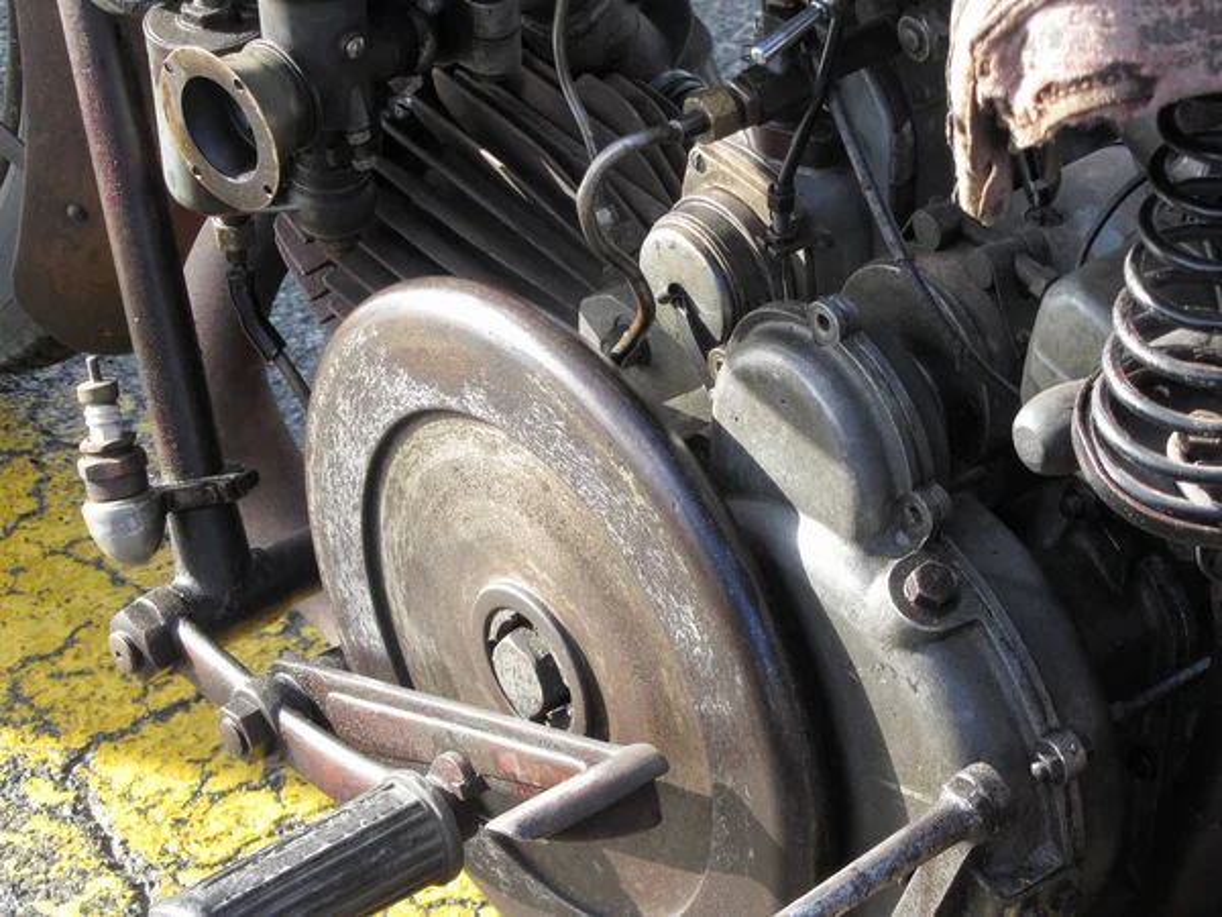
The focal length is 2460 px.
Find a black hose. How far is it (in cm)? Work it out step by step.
Pixel: (907, 253)
Opposite edges: (829, 98), (1009, 400)
Span in pixels = sqrt((1009 - 829)**2 + (400 - 98)**2) = 352 px
True span ~ 15.6 cm
Depth = focal length * true span / span in pixels = 2460 * 15.6 / 352 = 109.0 cm
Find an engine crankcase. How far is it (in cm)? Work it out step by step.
Pixel: (913, 610)
Opposite edges: (754, 316), (1072, 909)
Span in pixels = sqrt((1072 - 754)**2 + (909 - 316)**2) = 673 px
True span ~ 28.8 cm
Depth = focal length * true span / span in pixels = 2460 * 28.8 / 673 = 105.3 cm
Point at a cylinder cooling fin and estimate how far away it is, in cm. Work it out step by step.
Pixel: (497, 188)
Opposite edges: (290, 261), (677, 111)
Span in pixels = sqrt((677 - 290)**2 + (261 - 111)**2) = 415 px
True span ~ 23.2 cm
Depth = focal length * true span / span in pixels = 2460 * 23.2 / 415 = 137.5 cm
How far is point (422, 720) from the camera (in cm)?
118.9
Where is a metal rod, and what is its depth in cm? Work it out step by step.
Pixel: (581, 795)
Opposite edges: (485, 830), (664, 757)
Span in pixels = sqrt((664 - 485)**2 + (830 - 757)**2) = 193 px
True span ~ 8.4 cm
Depth = focal length * true span / span in pixels = 2460 * 8.4 / 193 = 107.1 cm
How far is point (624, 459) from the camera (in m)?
1.060
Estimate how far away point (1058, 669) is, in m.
1.057
